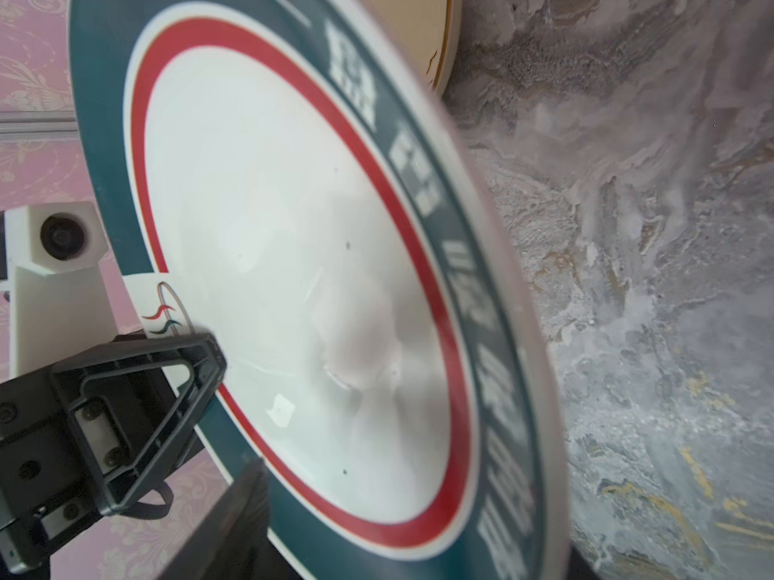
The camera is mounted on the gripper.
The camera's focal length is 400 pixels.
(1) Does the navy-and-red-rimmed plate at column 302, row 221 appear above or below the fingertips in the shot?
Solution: above
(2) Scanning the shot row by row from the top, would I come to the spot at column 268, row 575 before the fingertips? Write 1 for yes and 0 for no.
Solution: 0
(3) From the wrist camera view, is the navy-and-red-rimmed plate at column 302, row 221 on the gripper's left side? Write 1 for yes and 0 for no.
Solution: 1
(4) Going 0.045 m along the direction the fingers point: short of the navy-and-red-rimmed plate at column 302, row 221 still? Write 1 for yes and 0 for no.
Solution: 0
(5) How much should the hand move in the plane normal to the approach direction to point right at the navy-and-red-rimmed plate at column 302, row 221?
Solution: left 0.017 m / up 0.053 m
